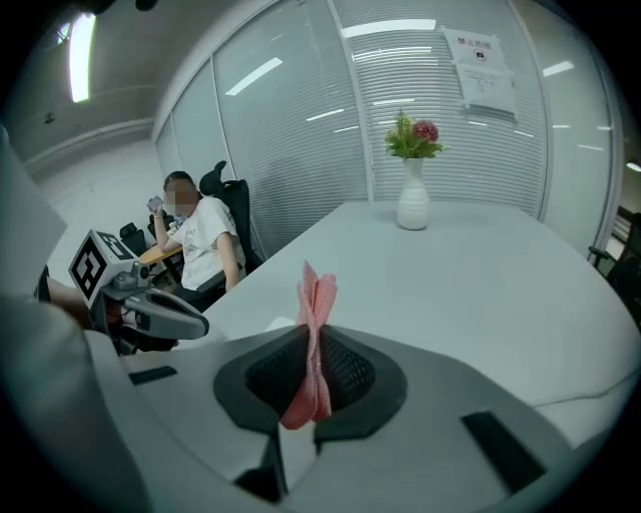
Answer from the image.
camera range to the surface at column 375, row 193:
81.5 cm
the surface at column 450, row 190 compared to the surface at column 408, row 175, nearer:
the surface at column 408, row 175
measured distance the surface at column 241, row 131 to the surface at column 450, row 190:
152.0 cm
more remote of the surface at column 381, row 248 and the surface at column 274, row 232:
the surface at column 274, row 232
